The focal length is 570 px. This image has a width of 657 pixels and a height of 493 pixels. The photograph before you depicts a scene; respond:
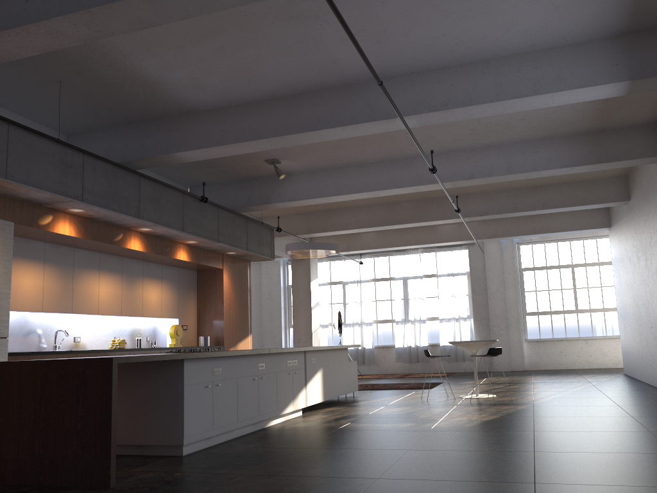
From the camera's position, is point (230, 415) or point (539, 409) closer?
point (230, 415)

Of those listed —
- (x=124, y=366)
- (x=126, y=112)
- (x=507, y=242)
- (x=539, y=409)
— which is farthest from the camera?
(x=507, y=242)

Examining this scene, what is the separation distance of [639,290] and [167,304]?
8667 mm

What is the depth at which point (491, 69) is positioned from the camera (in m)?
6.13

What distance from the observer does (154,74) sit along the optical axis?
6175mm

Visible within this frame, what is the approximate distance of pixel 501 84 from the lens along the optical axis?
239 inches

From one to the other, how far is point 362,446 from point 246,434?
1694mm

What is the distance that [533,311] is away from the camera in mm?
16789

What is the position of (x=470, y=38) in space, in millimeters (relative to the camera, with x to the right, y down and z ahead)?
(1183, -2217, 5709)

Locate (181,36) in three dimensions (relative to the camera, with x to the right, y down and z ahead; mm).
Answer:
(-1644, -2133, 5462)

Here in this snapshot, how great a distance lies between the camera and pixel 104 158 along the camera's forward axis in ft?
22.3

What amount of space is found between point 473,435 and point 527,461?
135cm

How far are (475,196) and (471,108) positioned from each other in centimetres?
578

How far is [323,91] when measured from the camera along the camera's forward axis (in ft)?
22.0

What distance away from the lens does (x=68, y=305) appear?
24.8 ft

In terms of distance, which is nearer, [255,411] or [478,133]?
[255,411]

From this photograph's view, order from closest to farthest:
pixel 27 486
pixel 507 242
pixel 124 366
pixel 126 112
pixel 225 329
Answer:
1. pixel 27 486
2. pixel 124 366
3. pixel 126 112
4. pixel 225 329
5. pixel 507 242

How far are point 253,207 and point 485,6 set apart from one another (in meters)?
6.01

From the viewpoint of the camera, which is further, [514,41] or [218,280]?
[218,280]

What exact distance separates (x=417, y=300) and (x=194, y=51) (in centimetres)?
1283

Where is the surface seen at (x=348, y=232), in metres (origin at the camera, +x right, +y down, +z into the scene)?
(-0.11, -0.59, 12.87)

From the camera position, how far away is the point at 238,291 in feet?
35.7

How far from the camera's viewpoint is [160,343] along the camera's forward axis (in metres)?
9.73
